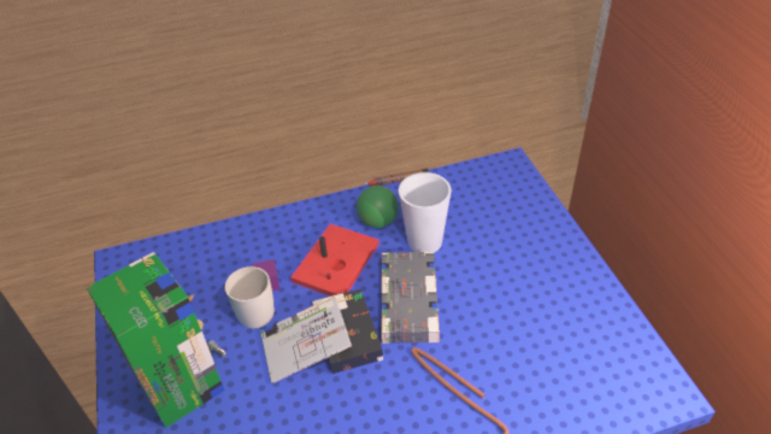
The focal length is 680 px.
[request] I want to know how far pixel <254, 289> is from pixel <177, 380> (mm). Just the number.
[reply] 195
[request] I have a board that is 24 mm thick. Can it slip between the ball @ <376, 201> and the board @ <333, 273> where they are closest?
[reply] no
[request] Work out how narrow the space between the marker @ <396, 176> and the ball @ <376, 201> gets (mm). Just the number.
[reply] 50
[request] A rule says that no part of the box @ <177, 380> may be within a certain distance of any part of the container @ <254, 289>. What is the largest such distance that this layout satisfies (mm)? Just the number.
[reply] 65
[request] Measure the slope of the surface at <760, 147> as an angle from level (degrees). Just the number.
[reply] 90
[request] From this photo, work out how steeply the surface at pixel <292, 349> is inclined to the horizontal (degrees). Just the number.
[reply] 18
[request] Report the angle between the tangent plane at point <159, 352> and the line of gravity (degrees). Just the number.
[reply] 0
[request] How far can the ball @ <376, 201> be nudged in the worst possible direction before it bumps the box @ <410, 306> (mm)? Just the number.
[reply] 57
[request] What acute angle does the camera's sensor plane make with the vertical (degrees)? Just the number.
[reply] 45
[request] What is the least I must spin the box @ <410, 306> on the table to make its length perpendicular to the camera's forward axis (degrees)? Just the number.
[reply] 90
